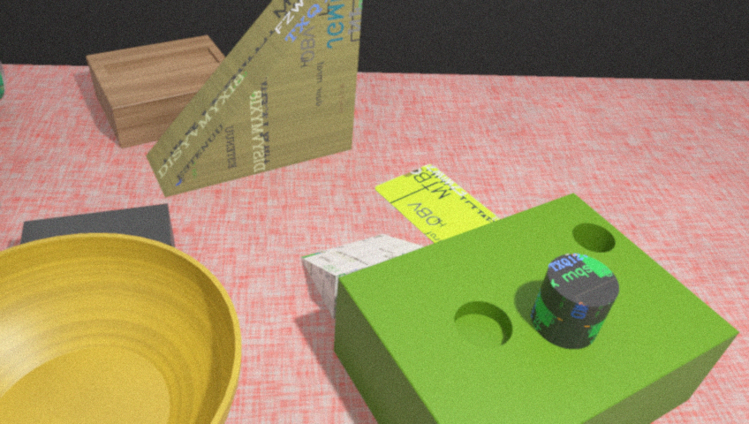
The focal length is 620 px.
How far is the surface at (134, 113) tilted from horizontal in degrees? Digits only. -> 90
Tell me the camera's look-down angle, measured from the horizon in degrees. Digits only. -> 41
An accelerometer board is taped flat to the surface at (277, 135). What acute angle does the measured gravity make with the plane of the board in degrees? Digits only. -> 0
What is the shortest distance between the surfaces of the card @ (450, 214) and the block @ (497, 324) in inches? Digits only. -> 1.0
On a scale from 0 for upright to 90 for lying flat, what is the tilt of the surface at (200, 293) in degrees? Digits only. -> 21
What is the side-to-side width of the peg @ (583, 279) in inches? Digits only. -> 1.2
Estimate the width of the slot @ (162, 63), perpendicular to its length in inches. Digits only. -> 1.1
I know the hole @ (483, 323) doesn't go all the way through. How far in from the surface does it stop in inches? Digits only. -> 0.4
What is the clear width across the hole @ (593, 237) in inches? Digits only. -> 0.9
